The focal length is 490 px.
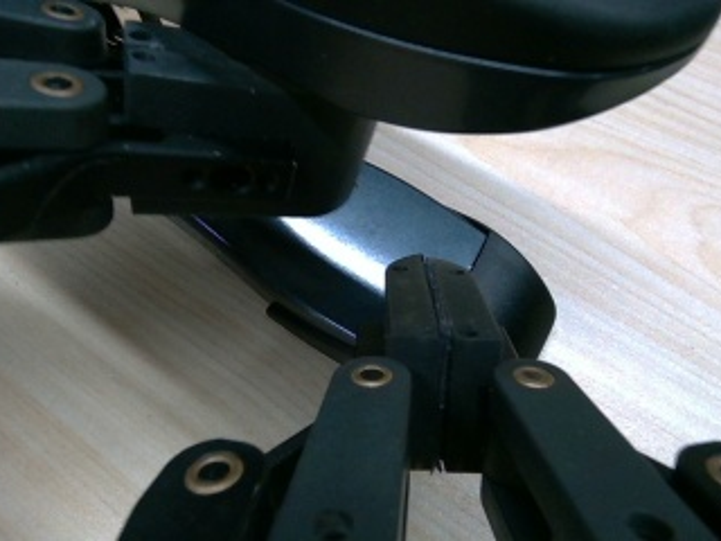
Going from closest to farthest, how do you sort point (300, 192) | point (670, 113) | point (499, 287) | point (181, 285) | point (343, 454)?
point (343, 454) → point (300, 192) → point (499, 287) → point (181, 285) → point (670, 113)

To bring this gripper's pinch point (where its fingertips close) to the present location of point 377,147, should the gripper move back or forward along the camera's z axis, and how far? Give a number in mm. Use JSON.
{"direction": "forward", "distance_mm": 47}

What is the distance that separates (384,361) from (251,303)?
2.79 inches

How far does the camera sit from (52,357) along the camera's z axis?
12.7 cm

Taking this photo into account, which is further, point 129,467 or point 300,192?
point 129,467

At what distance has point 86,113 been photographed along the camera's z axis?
0.06m

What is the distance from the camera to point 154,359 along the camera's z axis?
0.13 meters

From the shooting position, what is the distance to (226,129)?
0.07 meters

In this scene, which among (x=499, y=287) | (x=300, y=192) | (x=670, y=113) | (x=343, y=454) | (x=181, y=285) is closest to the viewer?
(x=343, y=454)

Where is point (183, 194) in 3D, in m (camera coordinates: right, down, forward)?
(-0.027, -0.011, 0.075)

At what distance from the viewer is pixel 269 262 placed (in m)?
0.12

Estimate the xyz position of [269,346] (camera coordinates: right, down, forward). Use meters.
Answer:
(-0.023, 0.020, 0.128)

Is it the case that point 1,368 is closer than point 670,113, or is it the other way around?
point 1,368

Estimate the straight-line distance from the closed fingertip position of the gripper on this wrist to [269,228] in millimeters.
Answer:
43

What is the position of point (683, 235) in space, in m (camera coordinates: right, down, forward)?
(0.098, -0.011, 0.143)

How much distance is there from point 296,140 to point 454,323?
0.123ft

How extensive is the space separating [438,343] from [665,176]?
0.413ft

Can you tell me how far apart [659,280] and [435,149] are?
0.254 ft

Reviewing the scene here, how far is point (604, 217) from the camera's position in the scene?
0.15 metres

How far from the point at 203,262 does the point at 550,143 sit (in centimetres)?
11.6

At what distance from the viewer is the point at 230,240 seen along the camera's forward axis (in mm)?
127

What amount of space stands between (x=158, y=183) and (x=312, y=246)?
55mm

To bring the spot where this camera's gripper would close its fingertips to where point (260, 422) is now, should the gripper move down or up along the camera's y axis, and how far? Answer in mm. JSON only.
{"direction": "down", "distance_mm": 30}

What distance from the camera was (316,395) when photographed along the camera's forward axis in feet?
0.40

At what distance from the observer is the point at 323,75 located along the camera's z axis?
0.06 metres

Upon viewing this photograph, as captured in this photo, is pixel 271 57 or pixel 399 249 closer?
pixel 271 57

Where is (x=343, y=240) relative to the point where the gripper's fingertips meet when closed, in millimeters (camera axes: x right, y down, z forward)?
(-18, -14, 13)
